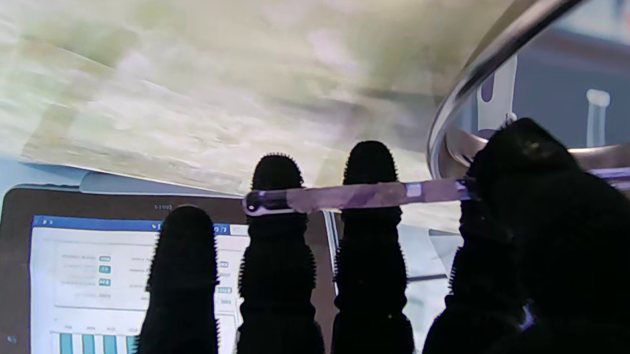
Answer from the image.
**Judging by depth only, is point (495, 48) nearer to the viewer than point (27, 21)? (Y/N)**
Y

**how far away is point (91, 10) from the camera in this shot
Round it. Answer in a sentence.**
Its depth is about 0.13 meters.

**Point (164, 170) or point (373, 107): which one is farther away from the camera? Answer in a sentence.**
I think point (164, 170).

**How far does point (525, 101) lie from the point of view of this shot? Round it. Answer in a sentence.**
The camera is 0.13 meters from point (525, 101).

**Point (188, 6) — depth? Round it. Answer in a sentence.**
I'd estimate 0.12 meters.

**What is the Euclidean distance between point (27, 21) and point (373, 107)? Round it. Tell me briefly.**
Approximately 0.13 meters.

